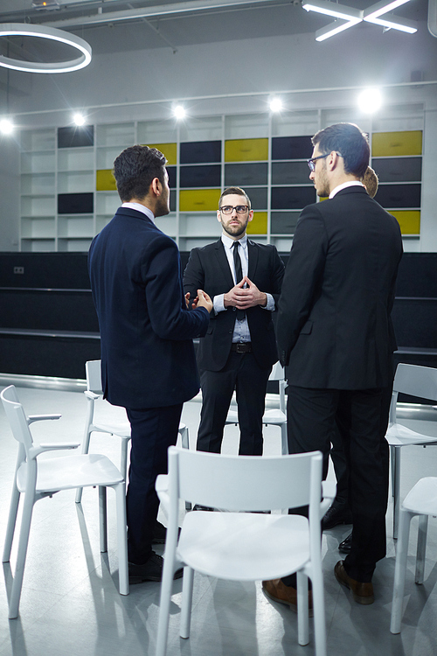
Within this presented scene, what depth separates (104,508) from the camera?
85.0 inches

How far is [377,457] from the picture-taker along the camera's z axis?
1829mm

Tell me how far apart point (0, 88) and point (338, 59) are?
553 cm

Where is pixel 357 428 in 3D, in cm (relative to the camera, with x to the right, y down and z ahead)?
(49, 35, 184)

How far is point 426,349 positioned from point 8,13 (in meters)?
6.89

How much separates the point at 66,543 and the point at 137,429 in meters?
0.76

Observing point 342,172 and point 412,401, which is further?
point 412,401

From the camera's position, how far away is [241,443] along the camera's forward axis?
2.54 meters

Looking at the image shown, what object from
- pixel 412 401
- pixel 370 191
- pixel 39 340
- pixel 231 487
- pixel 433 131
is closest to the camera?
pixel 231 487

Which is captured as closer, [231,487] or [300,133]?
[231,487]

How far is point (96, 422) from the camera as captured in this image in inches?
105

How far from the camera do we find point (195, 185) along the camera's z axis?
8.02 metres

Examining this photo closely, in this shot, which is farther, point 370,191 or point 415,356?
point 415,356

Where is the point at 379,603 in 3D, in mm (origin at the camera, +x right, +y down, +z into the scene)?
(567, 970, 1848)

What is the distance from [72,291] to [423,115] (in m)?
5.26

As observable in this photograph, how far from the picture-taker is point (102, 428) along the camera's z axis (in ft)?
8.46

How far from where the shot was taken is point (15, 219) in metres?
8.98

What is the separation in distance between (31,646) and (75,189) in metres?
8.07

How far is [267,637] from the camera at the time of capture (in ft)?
5.44

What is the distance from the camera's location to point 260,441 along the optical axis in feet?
8.36

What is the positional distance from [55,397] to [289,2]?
6207mm

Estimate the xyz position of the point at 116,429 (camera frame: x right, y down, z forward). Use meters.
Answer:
(-0.49, 0.49, 2.55)

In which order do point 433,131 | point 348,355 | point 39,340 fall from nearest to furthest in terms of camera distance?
point 348,355
point 39,340
point 433,131
